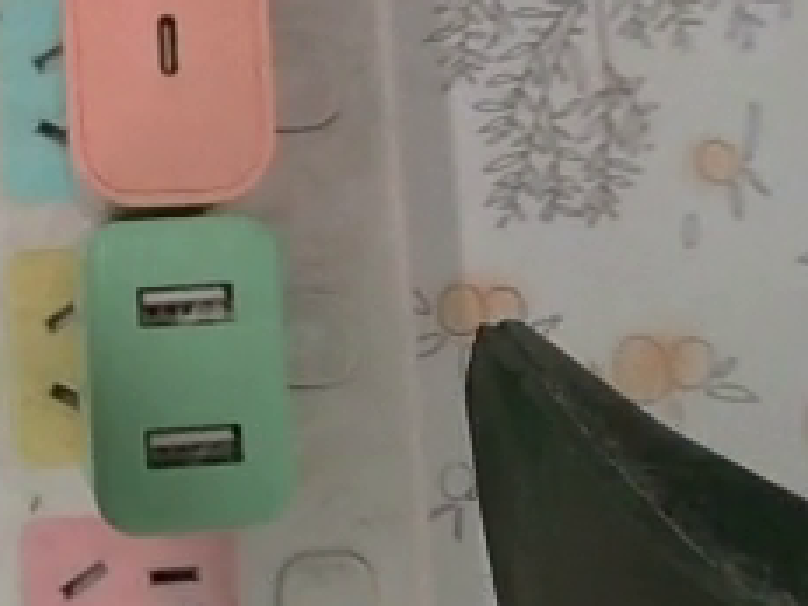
- Give an estimate of the overall length of the green plug. Spell it out.
- four centimetres
- Width of the green plug greater than 4.4 centimetres?
- nope
- Quick one: depth of the green plug? Spell it out.
- seventeen centimetres
